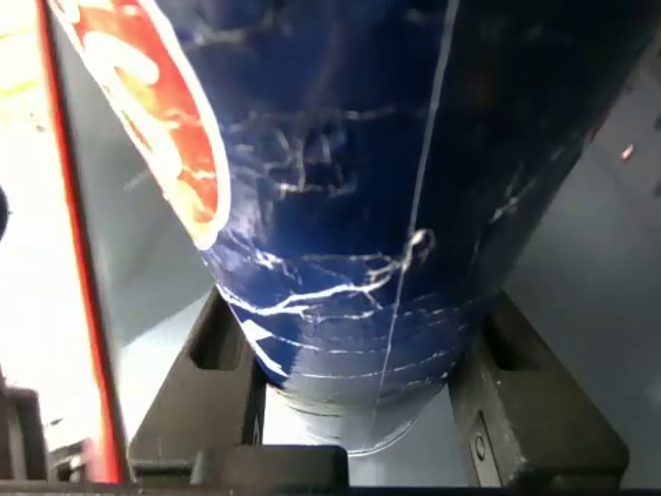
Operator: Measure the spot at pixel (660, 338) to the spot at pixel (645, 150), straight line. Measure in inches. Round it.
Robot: around 3 inches
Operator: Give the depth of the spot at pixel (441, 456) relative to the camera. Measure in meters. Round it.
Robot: around 0.20 meters
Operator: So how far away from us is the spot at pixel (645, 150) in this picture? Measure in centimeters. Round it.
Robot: around 22 centimeters
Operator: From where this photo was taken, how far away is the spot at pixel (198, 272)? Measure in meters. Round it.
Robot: around 0.23 meters
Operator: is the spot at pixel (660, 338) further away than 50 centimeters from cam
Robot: no
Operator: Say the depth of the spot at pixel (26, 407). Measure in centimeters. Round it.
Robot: around 38 centimeters
